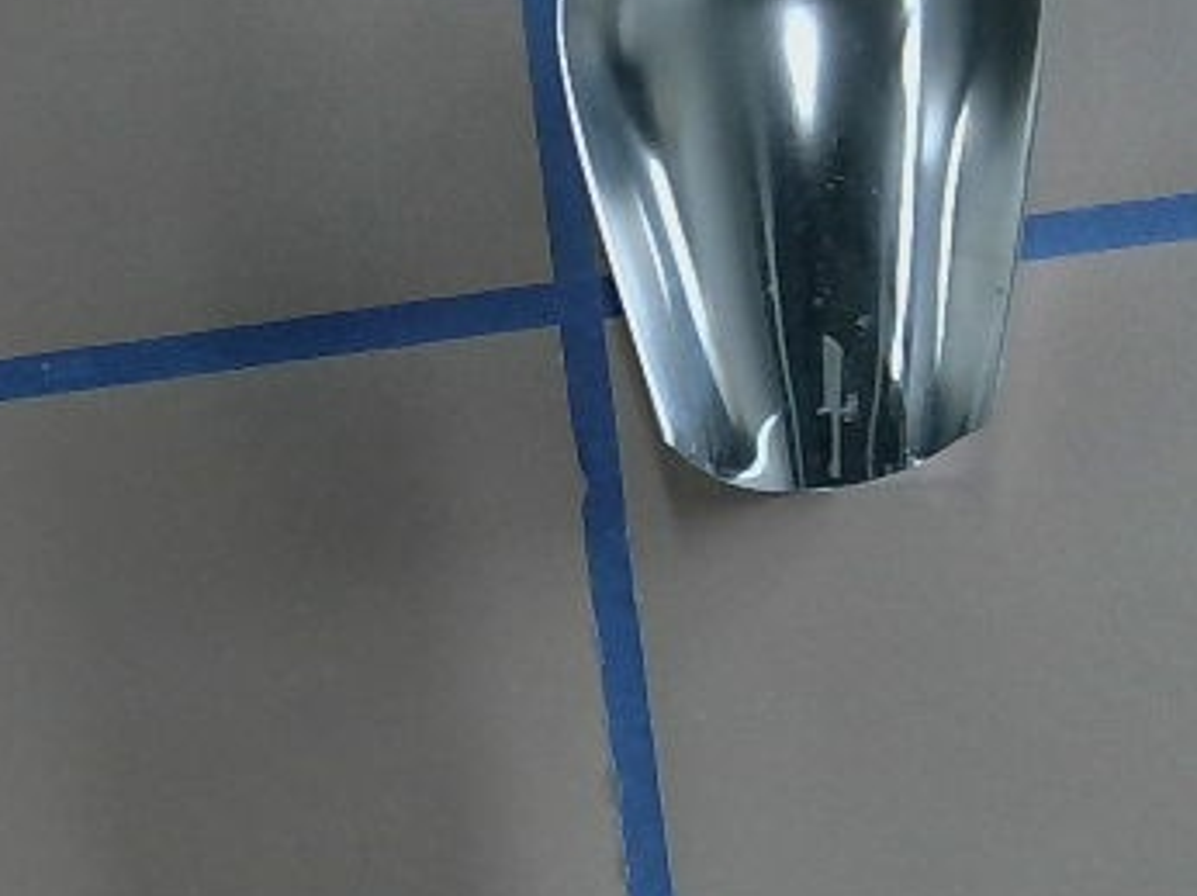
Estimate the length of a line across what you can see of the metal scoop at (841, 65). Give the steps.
True size: about 9.4 cm
Opposite edges: (565, 65), (1036, 65)
Apparent size = 1036 - 565 = 471 px
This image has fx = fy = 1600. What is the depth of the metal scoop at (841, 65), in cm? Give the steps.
Distance from the camera = focal length * true size / apparent size = 1600 * 9.4 / 471 = 31.9 cm
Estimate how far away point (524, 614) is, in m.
0.365
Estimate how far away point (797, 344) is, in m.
0.336
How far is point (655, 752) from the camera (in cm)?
36.1
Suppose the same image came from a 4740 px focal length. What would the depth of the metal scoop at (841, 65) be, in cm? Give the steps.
Distance from the camera = focal length * true size / apparent size = 4740 * 9.4 / 471 = 94.6 cm
